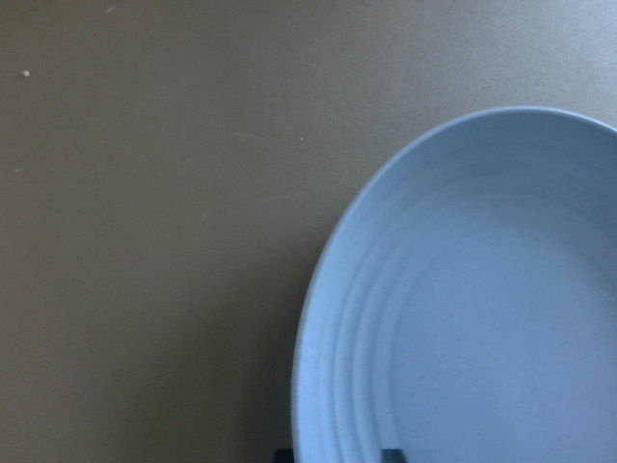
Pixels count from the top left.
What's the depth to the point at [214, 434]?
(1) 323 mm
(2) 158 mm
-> 2
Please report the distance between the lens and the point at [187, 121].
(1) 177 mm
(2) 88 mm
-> 1
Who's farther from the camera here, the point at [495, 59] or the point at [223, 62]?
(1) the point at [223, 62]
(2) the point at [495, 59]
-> 2
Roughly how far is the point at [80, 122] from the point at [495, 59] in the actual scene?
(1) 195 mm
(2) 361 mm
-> 1
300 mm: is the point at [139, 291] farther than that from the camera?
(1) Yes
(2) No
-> 2
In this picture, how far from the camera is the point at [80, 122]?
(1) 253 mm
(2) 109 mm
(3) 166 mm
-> 3
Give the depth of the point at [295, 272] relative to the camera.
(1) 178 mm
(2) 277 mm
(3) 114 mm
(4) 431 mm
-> 1
